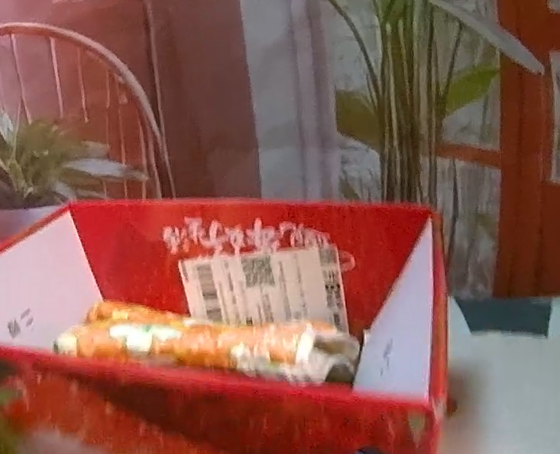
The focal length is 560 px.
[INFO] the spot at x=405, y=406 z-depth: 0.195 metres
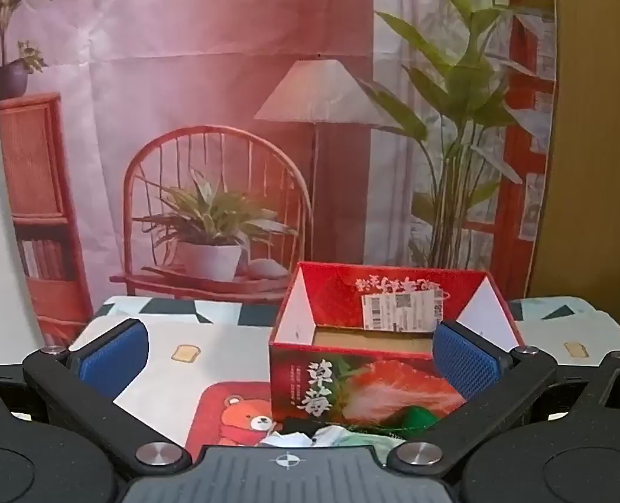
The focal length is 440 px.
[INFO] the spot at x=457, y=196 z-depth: 0.849 metres
